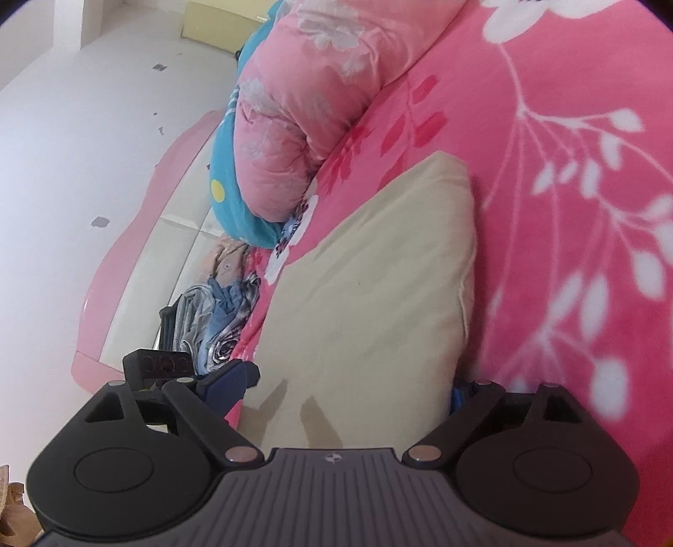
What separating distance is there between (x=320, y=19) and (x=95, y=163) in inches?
56.48

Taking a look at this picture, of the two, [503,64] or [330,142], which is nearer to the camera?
[503,64]

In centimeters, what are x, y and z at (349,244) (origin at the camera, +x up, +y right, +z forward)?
(2.6, 0.9, 17.9)

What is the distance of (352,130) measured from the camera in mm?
451

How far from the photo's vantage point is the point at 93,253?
103.2 cm

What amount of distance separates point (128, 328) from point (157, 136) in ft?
3.35

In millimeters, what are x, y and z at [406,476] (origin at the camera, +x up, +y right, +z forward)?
(-36, 14, 52)

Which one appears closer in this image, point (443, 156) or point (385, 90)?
point (443, 156)

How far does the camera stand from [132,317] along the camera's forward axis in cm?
99.8

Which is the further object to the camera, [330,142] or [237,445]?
[330,142]

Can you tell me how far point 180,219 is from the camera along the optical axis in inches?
46.67

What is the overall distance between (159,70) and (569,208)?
89.60 inches

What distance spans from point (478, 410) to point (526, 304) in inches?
2.27

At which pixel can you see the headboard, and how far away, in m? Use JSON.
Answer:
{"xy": [139, 274], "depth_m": 1.056}

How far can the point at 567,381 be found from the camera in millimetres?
79

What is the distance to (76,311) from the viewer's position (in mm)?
935

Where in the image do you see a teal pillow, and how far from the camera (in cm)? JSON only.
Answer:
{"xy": [227, 176], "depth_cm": 62.6}

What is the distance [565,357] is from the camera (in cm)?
8.3

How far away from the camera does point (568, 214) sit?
9.9cm
